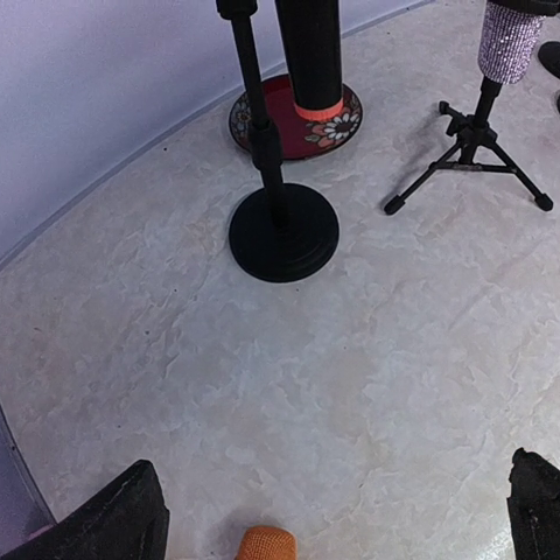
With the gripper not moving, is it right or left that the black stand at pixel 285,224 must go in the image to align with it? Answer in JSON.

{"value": "right"}

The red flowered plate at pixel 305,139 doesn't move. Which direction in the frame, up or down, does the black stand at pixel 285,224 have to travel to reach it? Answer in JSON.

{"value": "up"}

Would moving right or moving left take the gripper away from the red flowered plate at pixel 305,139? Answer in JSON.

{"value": "right"}

